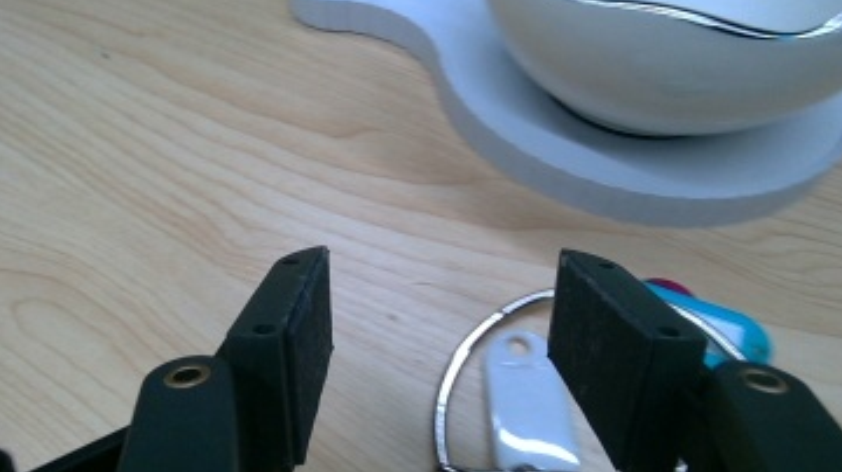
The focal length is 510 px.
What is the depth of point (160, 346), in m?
0.154
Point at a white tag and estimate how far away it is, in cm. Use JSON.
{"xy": [534, 445], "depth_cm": 13.4}
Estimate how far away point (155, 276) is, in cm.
16.9
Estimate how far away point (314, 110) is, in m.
0.213
